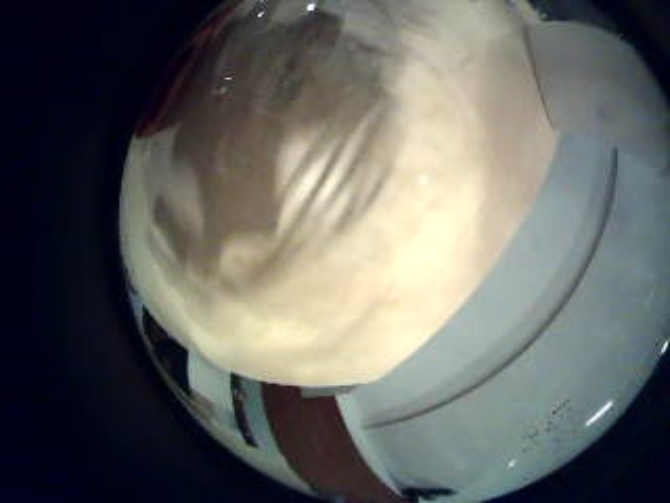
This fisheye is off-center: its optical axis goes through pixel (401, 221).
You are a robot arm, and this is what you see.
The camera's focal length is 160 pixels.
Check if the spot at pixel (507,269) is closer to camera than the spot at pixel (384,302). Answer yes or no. No
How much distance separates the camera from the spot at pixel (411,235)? That's 0.108 meters.
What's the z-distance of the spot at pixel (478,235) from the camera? 0.145 meters from the camera.
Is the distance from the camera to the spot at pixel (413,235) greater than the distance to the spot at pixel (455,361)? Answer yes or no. No
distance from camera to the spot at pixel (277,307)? Close to 0.084 meters.
